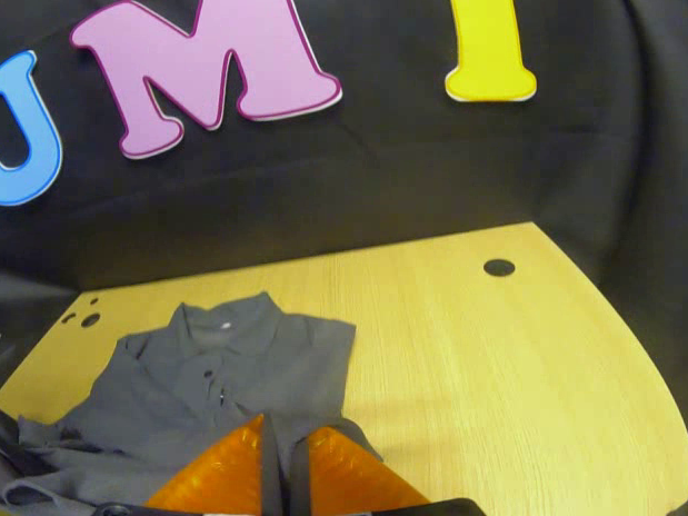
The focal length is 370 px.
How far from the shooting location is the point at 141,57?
376mm

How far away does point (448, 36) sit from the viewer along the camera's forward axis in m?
0.412

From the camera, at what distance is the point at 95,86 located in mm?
391

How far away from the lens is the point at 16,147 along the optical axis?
412 mm

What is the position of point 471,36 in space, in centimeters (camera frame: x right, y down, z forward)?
(21.0, -36.6, 41.0)

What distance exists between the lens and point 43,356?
0.524 metres

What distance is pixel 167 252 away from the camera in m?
0.653

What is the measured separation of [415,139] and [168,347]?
541 mm

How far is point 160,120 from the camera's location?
45.3 centimetres

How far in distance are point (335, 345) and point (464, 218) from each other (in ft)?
1.253

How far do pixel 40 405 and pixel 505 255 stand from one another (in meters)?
0.867

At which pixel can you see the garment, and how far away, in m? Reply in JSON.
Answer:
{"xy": [217, 392], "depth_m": 0.402}

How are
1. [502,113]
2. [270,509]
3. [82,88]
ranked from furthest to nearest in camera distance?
[502,113] > [82,88] > [270,509]

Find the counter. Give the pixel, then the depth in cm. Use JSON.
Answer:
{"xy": [507, 392], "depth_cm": 34.6}

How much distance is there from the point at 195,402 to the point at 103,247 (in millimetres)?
447

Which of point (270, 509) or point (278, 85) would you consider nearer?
point (270, 509)

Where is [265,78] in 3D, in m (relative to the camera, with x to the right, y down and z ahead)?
(-0.098, -0.287, 0.435)

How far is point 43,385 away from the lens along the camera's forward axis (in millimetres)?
442

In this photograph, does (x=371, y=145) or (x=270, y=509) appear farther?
(x=371, y=145)

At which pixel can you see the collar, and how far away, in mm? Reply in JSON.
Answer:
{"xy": [222, 319], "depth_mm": 555}
